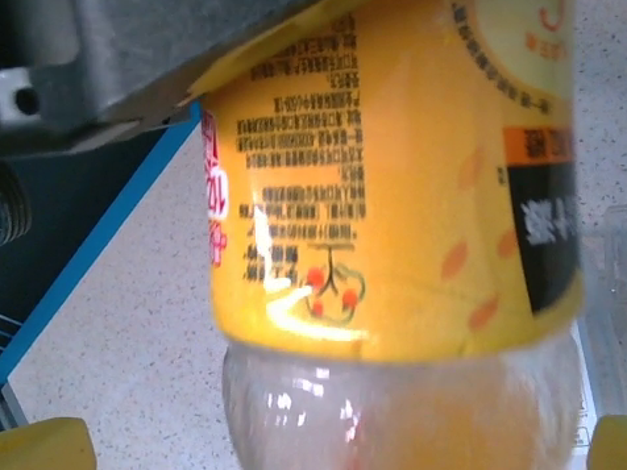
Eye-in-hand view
Relative to the camera, the surface at 343,273 sits at a depth of 7 cm.
The offset in depth of the surface at 214,361 relative to the surface at 460,215 is 37 cm.
The actual distance between the surface at 588,150 and the surface at 343,273 is close to 34 cm.
The surface at 432,342 sits 7 cm from the camera.
Of the surface at 588,150 and the surface at 59,448, the more remote from the camera is the surface at 588,150.
The surface at 432,342 and the surface at 59,448 are 6 cm apart.
The surface at 214,361 lies at a distance from the surface at 460,215 of about 40 cm.
